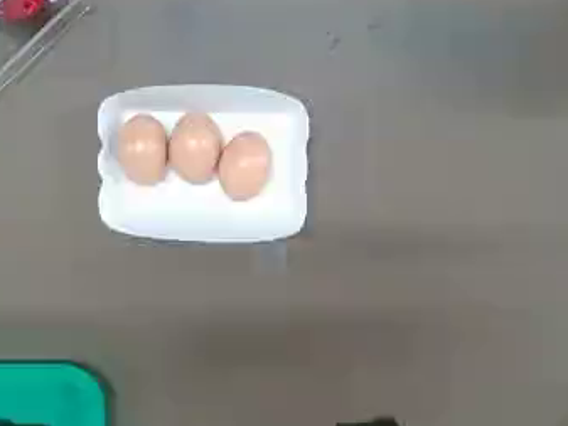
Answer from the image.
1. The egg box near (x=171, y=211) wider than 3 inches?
Yes
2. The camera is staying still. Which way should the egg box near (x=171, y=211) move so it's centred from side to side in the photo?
right
